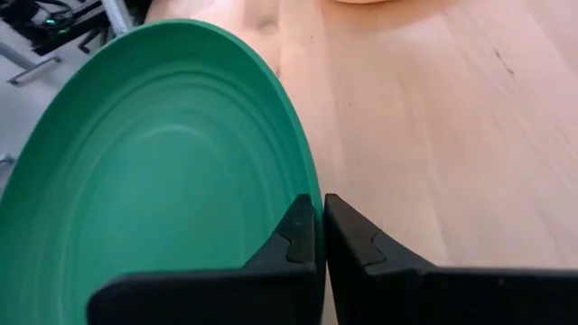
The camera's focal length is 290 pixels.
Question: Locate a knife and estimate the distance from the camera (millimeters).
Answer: I'd need a view that shows the knife, and this one doesn't.

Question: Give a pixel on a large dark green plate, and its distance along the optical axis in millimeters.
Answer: [154, 162], 182 millimetres

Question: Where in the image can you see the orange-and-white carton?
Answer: No orange-and-white carton in view, so I can't say.

